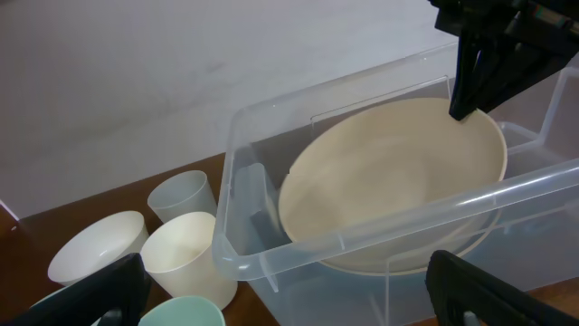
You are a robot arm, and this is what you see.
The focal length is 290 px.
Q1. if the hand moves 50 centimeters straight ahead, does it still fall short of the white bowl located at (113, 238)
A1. no

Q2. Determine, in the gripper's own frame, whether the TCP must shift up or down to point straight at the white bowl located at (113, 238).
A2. Move the gripper down.

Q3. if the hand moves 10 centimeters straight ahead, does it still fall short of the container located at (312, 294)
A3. no

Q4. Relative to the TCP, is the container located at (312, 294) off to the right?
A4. yes

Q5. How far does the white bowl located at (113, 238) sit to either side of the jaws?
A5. About 25.6 centimeters to the left, I think.

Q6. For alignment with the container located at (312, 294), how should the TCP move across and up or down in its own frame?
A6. Move the gripper 1.4 centimeters to the right and 8.1 centimeters down.

